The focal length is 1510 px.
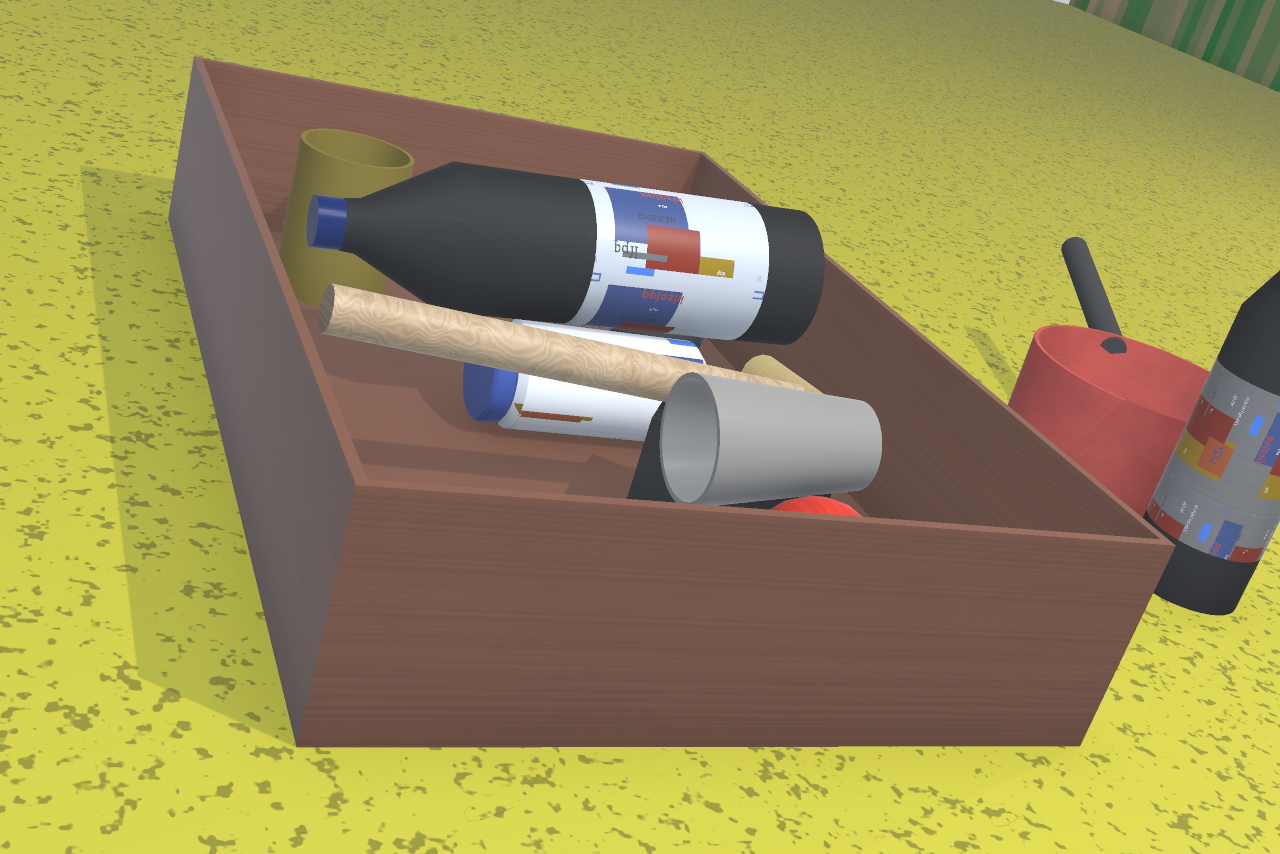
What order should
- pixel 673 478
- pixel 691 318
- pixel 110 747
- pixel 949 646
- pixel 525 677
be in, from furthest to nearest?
pixel 691 318
pixel 673 478
pixel 949 646
pixel 525 677
pixel 110 747

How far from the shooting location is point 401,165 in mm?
1030

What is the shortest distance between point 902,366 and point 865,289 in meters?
0.073

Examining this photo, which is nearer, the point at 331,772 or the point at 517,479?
the point at 331,772

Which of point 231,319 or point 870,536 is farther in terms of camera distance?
point 231,319

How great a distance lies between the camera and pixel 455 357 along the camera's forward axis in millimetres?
765

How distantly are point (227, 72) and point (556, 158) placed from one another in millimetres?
254

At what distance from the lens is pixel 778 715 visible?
68.3 centimetres

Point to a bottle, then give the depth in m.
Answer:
(585, 252), 0.875 m

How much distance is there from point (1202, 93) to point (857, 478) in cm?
381.4

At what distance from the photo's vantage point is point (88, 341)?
0.873 meters

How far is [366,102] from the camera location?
109.4cm

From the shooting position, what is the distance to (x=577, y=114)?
176.7 cm

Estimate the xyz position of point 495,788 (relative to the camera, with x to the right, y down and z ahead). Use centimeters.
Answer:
(-5.8, 14.6, 60.9)

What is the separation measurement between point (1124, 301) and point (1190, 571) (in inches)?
30.83

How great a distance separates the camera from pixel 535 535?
59.0 cm

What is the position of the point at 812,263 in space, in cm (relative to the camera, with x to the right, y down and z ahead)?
(10.7, -10.2, 93.8)

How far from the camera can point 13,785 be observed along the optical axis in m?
0.537
